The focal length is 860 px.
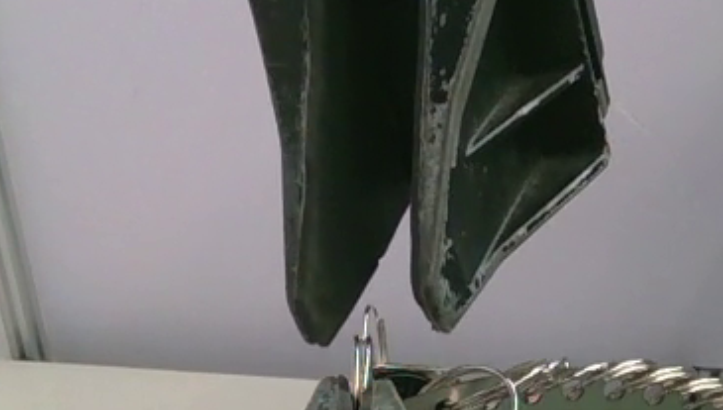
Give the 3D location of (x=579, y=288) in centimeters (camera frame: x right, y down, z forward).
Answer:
(20.3, 7.8, 79.1)

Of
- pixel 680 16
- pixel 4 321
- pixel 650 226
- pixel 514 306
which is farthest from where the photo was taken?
pixel 4 321

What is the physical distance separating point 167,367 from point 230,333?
0.095m

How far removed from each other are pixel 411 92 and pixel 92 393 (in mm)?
720

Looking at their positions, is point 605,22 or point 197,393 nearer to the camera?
point 605,22

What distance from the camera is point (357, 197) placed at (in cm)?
19.3

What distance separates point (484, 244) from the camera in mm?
178

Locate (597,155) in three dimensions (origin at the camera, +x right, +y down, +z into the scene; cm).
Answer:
(5.6, -1.1, 20.6)

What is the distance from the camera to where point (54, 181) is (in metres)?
0.922

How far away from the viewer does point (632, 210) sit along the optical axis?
75.9 cm

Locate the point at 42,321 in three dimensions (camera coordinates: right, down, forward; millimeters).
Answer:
(-367, 136, 977)

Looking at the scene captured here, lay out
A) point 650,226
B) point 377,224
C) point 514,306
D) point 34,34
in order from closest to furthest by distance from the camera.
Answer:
point 377,224 → point 650,226 → point 514,306 → point 34,34

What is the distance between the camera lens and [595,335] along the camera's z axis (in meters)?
0.799

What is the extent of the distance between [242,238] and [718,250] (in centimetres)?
45.3

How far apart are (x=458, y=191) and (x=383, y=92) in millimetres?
51

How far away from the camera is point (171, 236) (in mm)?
899

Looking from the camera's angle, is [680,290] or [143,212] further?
[143,212]

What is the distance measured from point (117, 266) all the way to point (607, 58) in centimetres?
54.4

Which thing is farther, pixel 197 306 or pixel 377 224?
pixel 197 306

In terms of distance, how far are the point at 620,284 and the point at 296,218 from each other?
2.157 ft

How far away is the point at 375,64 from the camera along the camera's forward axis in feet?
0.687

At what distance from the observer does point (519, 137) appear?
0.203 m

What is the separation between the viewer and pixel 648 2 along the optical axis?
2.340 feet
